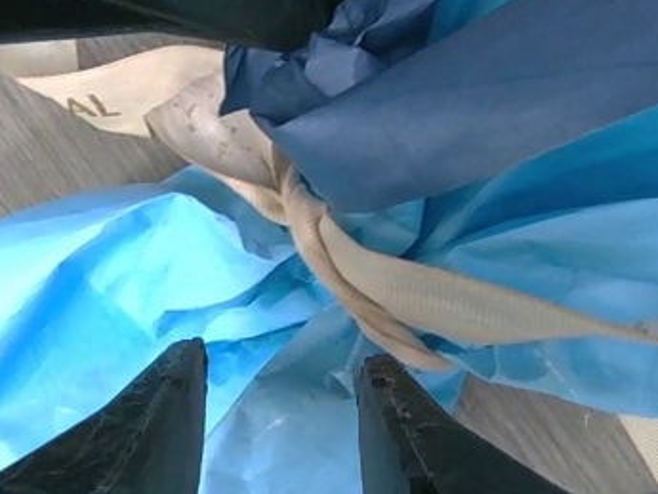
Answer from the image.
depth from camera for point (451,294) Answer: 5.5 inches
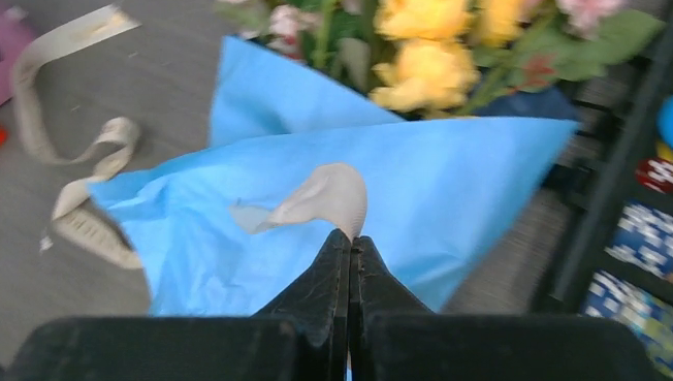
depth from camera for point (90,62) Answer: 17.3 inches
